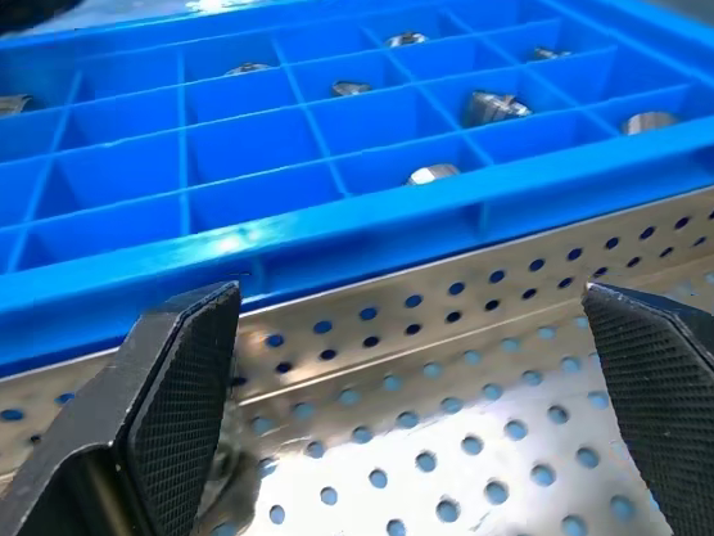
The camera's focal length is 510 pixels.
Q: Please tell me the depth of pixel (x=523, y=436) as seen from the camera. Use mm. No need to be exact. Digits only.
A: 158
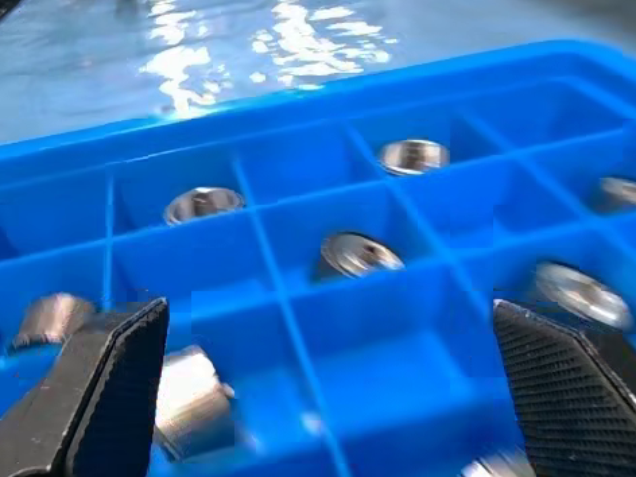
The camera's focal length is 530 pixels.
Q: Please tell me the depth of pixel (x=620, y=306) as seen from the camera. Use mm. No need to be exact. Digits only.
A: 169
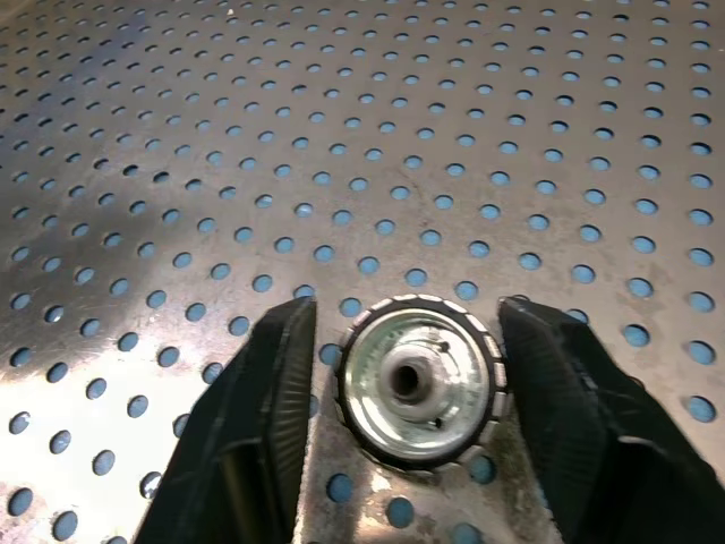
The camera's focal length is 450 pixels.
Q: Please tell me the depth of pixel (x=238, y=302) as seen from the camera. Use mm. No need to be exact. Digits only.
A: 136
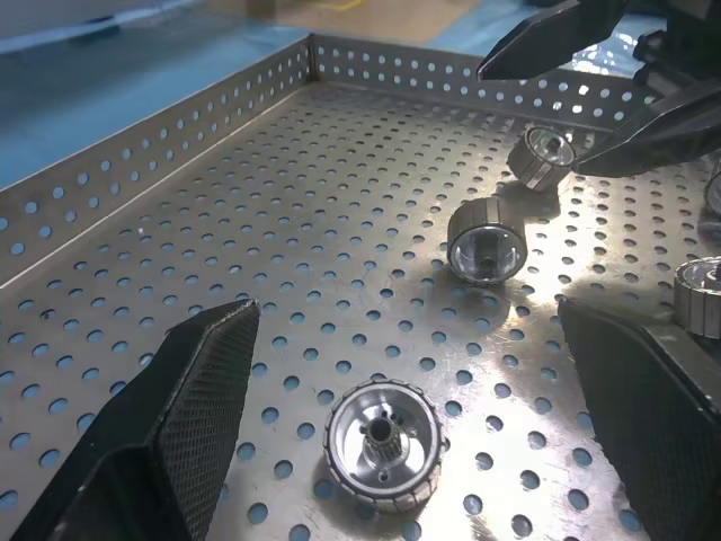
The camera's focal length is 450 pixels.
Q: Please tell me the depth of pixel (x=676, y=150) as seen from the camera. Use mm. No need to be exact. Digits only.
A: 162
